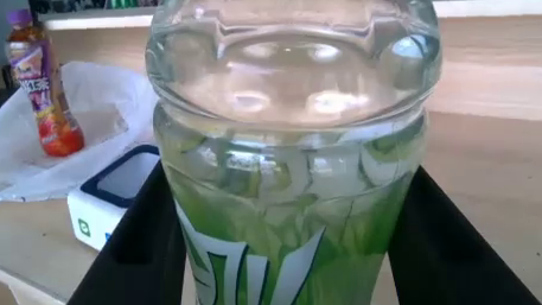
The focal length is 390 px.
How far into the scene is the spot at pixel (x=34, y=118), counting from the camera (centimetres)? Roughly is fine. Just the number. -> 59
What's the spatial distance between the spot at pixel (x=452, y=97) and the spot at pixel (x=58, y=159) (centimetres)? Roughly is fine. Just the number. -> 61
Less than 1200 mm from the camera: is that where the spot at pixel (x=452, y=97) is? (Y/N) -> Y
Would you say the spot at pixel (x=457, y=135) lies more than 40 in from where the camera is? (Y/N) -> N
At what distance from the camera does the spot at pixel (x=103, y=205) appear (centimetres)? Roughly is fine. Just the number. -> 35
